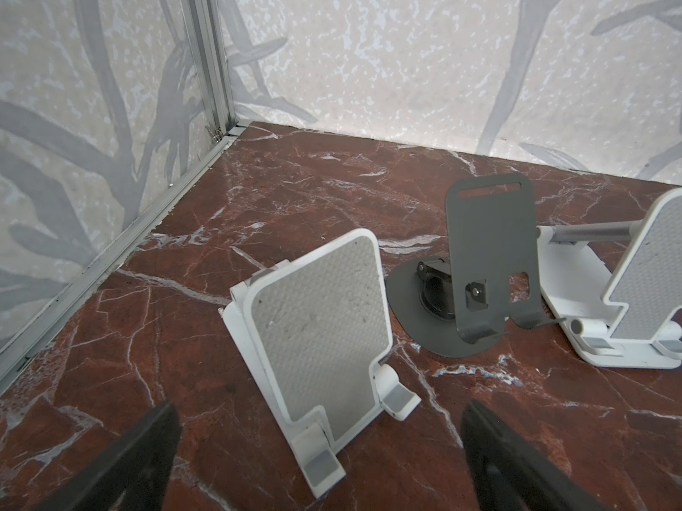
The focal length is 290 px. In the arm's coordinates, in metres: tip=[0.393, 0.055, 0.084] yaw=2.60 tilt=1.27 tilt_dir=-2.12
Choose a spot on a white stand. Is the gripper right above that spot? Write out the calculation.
White stand: at (630, 297)
Where the gripper would land: (315, 465)
Error right in the picture ≈ 0.191 m
Error up in the picture ≈ 0.076 m
Picture right, in the arm's axes = (cos(yaw), sin(yaw)) = (cos(2.60), sin(2.60)) = (-0.857, 0.516)
Picture up, in the arm's axes = (-sin(yaw), cos(yaw)) = (-0.516, -0.857)
Move = error right * picture right + error up * picture up = 0.191 * (-0.857, 0.516) + 0.076 * (-0.516, -0.857) = (-0.203, 0.033) m
Goal = tip + move = (0.393, 0.055) + (-0.203, 0.033) = (0.190, 0.088) m
Distance to move = sqrt((-0.203)^2 + 0.033^2) = 0.206 m
Lined up (within 0.02 m)? 0.206 >= 0.02, so no
